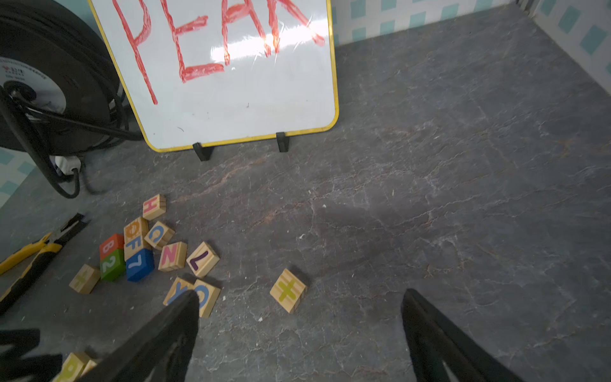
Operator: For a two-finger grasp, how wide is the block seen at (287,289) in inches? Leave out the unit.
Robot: 1.2
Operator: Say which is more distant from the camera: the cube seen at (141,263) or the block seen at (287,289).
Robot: cube
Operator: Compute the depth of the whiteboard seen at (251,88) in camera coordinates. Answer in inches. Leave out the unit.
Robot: 12.9
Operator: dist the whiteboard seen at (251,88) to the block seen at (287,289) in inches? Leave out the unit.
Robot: 10.6
